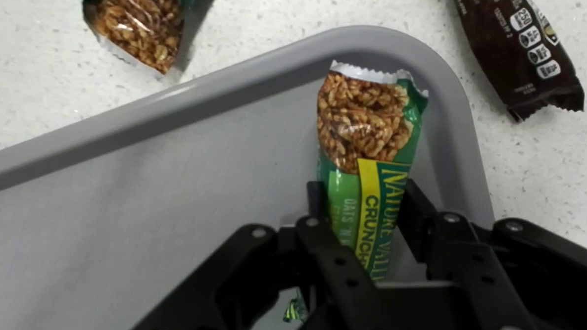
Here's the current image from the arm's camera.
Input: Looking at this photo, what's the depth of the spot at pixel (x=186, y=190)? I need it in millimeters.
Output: 207mm
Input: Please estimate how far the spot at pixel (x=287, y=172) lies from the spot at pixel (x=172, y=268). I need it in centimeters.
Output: 9.4cm
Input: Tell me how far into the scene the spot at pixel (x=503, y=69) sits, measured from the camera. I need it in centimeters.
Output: 16.3cm
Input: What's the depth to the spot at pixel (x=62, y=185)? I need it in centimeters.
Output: 21.0cm
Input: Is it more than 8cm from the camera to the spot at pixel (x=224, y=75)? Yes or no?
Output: yes
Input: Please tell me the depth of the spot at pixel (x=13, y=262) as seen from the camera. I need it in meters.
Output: 0.225m
